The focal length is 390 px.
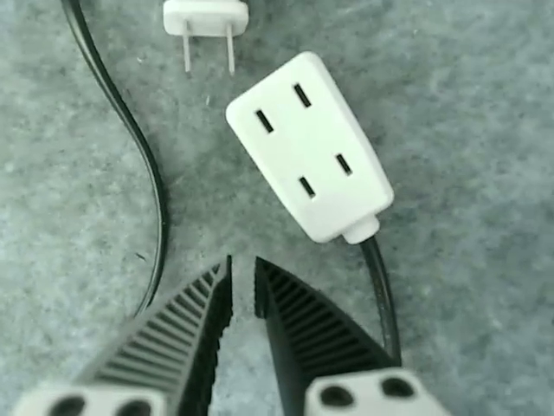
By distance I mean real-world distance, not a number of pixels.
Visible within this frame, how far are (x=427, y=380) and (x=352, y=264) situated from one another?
0.049 metres

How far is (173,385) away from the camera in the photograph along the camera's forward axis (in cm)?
7.8

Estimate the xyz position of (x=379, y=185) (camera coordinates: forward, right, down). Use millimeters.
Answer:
(107, 28, -6)

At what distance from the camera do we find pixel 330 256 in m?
0.133

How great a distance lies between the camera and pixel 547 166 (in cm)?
12.2

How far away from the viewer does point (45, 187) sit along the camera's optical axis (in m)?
0.139

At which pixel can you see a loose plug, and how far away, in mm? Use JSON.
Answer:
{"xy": [206, 16], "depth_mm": 112}

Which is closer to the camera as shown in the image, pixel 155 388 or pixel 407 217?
pixel 155 388

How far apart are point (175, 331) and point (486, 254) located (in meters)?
0.100

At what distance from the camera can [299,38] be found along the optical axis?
0.402ft

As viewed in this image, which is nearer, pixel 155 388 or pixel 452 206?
pixel 155 388

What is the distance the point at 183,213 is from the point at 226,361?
5.7 centimetres

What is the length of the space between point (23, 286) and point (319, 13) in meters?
0.142

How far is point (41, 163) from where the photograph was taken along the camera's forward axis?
0.138 metres

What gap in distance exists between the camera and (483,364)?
0.135 m

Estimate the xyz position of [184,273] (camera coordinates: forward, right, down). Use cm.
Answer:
(13.9, -3.2, 2.3)

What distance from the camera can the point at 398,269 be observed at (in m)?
0.132
